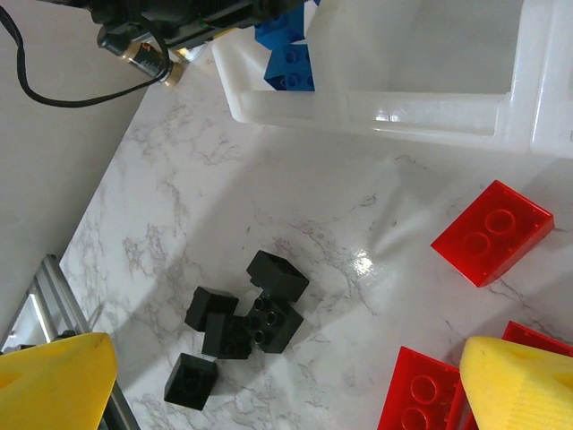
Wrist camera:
If the picture loses rows of pixels from its top, does the blue lego @ (283, 30) outlast the red lego @ (502, 224)?
=> No.
If I flick the red lego @ (502, 224) sideways toward whichever left-or-right border of the image is closest, does it go left or right?
=> Right.
If the gripper's shell got scuffed by the red lego @ (502, 224), which side, right or left in the camera's view, would the scuff most likely be on?
=> Right.
Suppose you list the objects from nearest to farthest relative to the camera. Is the red lego @ (502, 224) listed later than the blue lego @ (283, 30)?
=> No.
If the camera moved only as far as the blue lego @ (283, 30) is away, would it still fall short of the red lego @ (502, 224)?
=> No.
